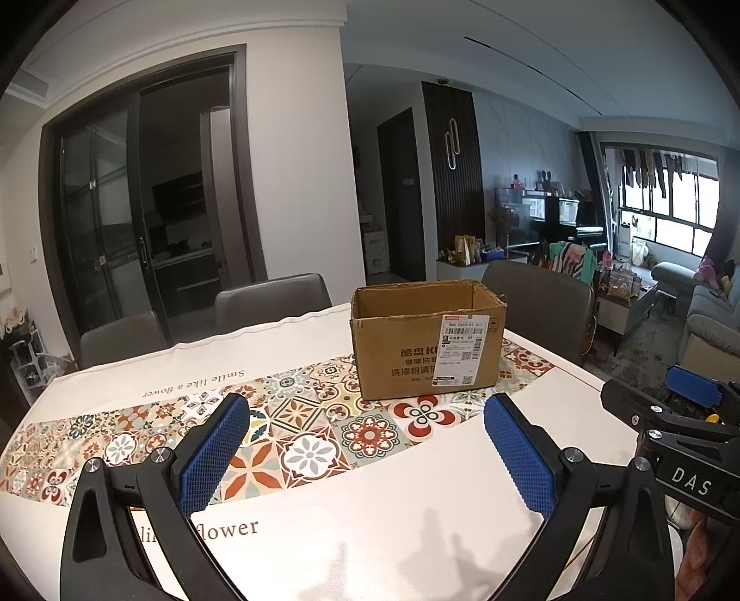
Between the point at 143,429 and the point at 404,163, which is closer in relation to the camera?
the point at 143,429

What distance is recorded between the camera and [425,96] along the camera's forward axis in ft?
7.122

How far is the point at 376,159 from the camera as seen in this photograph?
11.311 ft

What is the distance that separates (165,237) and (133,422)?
3.479 metres

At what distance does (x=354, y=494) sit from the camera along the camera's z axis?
29.0 cm

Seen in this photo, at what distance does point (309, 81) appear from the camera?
1.211 meters

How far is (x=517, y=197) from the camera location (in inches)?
112.17

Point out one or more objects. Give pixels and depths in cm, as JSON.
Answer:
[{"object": "open cardboard box", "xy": [428, 340], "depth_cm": 40.3}, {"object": "white shipping label", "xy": [464, 345], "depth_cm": 40.6}, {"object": "counter", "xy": [370, 523], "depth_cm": 25.1}]

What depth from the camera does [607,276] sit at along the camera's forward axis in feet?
5.067

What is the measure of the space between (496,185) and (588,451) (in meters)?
3.248

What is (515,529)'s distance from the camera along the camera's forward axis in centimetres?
20.8

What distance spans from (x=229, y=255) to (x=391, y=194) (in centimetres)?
249.3

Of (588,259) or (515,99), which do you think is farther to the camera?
(515,99)

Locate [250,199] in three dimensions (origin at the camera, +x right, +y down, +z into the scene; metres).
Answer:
(-0.628, -0.624, 1.363)

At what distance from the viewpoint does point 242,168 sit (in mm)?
1288

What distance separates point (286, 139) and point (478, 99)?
2494mm

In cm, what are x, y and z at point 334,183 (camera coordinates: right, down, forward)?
(-18.4, -74.8, 150.1)

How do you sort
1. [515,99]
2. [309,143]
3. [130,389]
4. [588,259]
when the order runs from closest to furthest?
[130,389]
[588,259]
[309,143]
[515,99]
